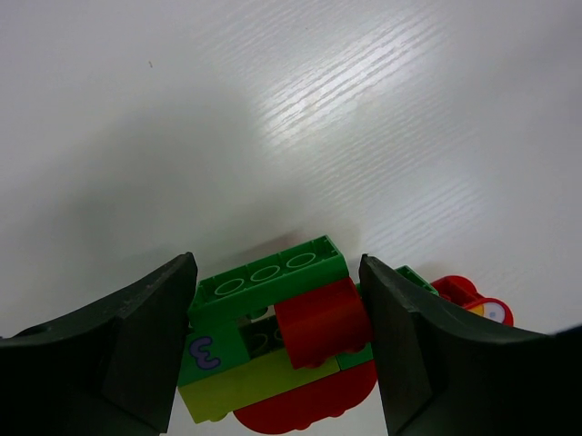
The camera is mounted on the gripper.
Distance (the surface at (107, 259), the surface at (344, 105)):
145 mm
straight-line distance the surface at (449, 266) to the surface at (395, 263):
36 mm
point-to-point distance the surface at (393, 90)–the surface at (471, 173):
67 mm
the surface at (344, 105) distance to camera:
183 mm
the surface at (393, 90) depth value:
185 mm
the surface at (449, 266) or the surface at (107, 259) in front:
the surface at (107, 259)
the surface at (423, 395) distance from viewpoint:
79 mm
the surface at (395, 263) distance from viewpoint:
208 mm
